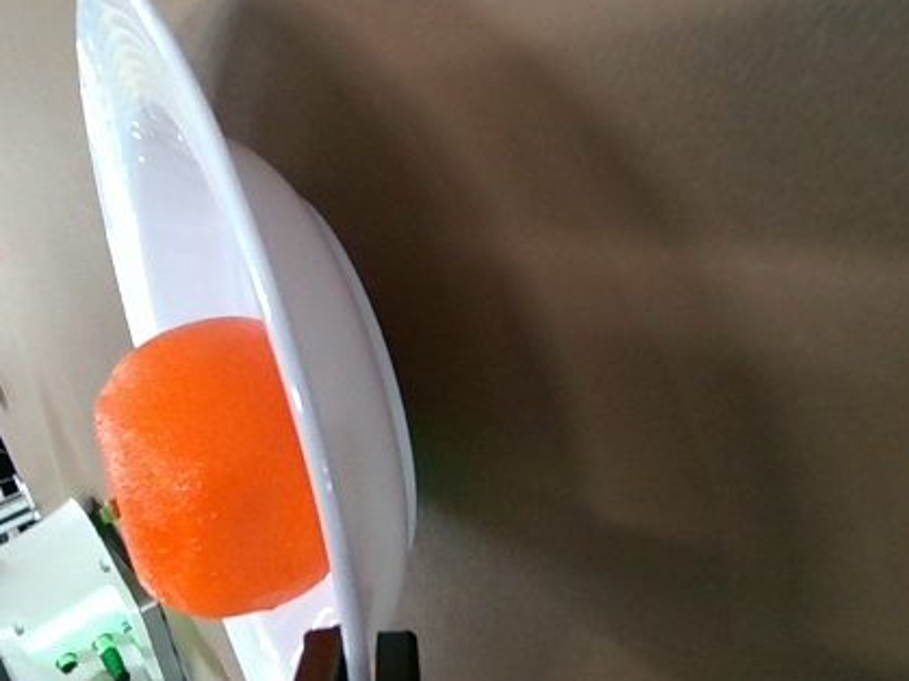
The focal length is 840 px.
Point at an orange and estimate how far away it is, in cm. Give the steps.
Pixel: (191, 417)
Endpoints: (170, 331), (241, 613)
Span in the image = √((241 - 170)² + (613 - 331)²) = 291 px
Real span ≈ 6.6 cm
Depth = focal length × real span / span in the image = 840 × 6.6 / 291 = 19.1 cm
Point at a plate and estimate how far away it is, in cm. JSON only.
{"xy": [211, 235], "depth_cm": 23.2}
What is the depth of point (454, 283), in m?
0.184
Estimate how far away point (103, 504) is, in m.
0.722
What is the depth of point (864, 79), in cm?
10.1
